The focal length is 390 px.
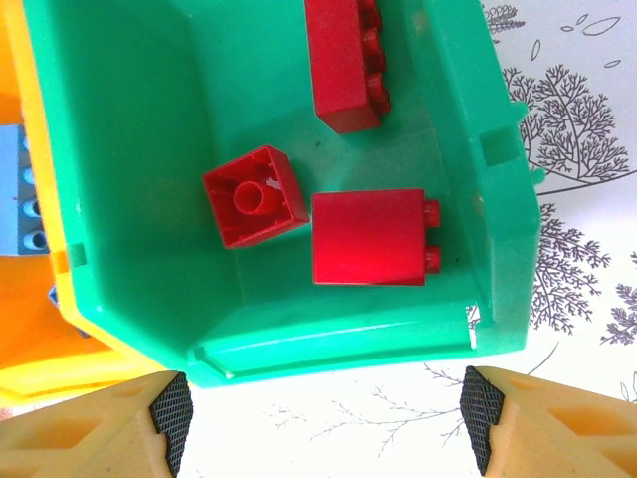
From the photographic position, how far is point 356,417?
0.169m

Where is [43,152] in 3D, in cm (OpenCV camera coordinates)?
(-8.5, -2.6, 11.8)

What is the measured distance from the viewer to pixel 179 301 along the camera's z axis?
0.137m

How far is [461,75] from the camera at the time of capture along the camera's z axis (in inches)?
3.10

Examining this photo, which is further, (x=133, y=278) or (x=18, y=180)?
(x=18, y=180)

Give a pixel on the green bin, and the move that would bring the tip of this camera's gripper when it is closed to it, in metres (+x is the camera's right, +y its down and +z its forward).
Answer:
(498, 199), offset (0.034, -0.043, -0.015)

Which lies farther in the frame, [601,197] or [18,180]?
[18,180]

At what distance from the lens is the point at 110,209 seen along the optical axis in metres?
0.118

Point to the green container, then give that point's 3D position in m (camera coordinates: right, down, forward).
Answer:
(139, 149), at (-0.063, -0.031, 0.135)

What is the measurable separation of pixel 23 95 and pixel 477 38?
0.432ft

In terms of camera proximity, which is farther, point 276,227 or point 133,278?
point 276,227

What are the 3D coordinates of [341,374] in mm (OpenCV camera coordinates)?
(9, 60, 170)

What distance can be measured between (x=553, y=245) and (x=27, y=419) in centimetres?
16.0

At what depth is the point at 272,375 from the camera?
143 millimetres

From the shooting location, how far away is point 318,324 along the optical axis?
0.127m

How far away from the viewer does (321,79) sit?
134 mm

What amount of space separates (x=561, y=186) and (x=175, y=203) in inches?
5.66

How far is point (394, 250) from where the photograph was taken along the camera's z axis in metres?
0.127

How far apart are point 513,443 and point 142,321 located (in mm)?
104
